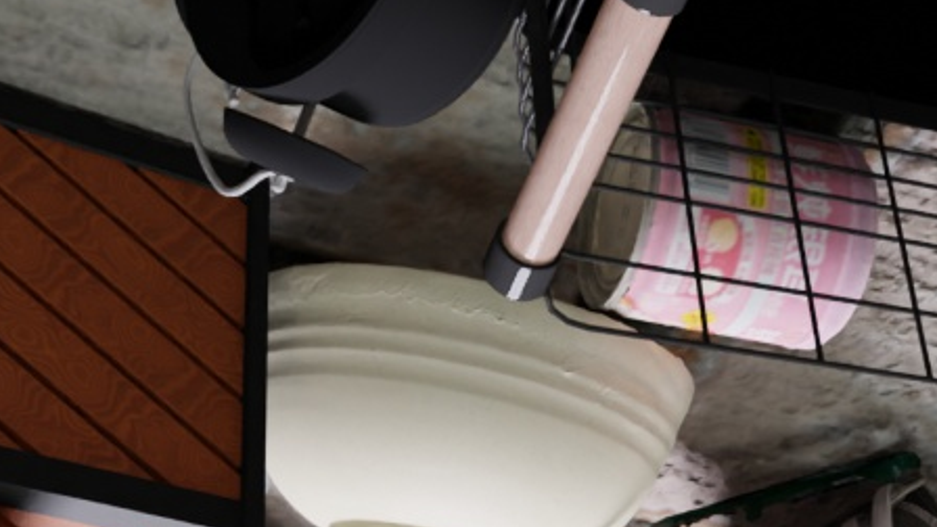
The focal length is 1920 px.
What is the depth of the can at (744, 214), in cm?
59.4
